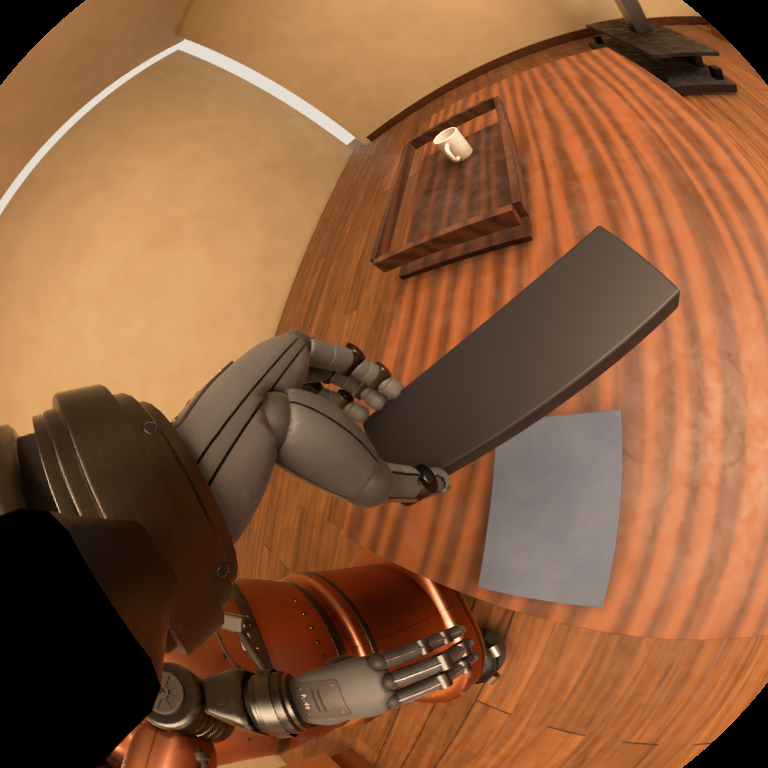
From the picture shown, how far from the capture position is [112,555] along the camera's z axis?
12mm

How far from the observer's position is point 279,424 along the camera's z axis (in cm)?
7.6

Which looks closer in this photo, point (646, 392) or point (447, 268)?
point (646, 392)

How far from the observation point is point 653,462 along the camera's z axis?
0.21m

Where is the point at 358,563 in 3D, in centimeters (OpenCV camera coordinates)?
(-7.1, 49.6, 70.5)

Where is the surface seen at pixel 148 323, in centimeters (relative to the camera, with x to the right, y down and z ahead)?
(-178.7, -45.9, 169.0)

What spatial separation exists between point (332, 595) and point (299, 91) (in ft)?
13.50

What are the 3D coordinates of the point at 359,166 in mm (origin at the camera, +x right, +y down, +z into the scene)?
(-271, -2405, 2616)

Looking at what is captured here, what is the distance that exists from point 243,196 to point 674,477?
10.522 ft

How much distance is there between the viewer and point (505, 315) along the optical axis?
0.13m

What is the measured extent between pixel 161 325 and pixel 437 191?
2.17 metres

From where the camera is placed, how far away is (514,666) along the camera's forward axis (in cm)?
49.5

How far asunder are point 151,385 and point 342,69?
353.1 cm

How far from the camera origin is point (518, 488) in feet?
1.00

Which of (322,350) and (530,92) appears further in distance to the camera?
(530,92)

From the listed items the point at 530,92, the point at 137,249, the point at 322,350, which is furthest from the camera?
the point at 137,249

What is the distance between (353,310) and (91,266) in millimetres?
2126

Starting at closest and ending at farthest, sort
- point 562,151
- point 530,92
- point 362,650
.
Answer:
point 362,650, point 562,151, point 530,92

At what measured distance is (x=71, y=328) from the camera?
1224mm

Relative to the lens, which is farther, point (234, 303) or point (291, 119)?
point (291, 119)

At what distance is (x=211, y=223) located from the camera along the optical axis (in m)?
2.00

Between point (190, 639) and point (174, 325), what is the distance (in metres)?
2.47

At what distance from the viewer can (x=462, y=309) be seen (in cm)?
47.9
